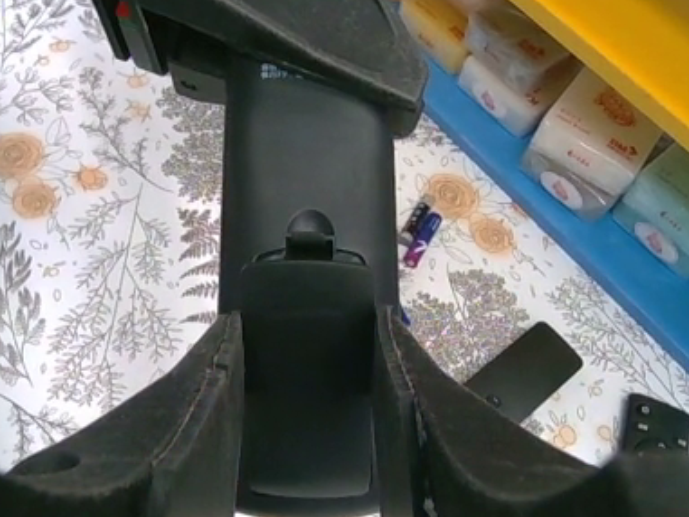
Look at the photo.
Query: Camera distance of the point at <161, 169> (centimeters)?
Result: 48.3 cm
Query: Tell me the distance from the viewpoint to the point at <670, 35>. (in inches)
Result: 16.2 in
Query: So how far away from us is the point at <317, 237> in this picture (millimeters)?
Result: 166 mm
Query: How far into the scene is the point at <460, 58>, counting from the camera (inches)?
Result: 21.0 in
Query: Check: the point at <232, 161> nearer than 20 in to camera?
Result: yes
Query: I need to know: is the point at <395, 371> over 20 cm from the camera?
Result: no
